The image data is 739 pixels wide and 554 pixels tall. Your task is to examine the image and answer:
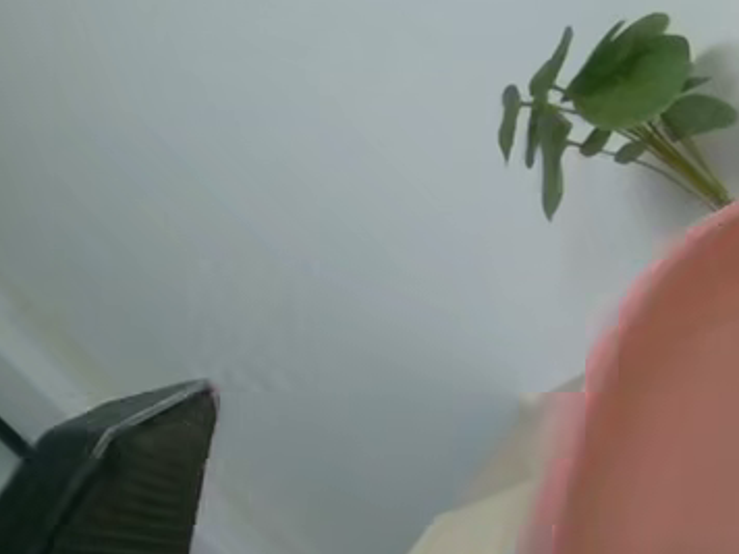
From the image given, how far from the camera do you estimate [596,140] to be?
25.72 inches

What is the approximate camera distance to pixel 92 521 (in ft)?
0.23

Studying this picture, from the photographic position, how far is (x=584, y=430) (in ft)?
0.28

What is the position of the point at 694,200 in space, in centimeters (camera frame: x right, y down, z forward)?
(29.3, -6.9, 72.2)

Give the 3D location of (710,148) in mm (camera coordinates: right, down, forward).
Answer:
(297, -112, 699)

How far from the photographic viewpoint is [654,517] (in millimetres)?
83

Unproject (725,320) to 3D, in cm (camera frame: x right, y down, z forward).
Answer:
(4.9, 0.6, 10.8)

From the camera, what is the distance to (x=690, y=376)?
0.314 ft

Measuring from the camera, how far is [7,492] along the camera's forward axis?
7.0 cm

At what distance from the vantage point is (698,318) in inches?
4.13

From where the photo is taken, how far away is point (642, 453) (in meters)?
0.09

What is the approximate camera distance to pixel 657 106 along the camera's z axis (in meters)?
0.58
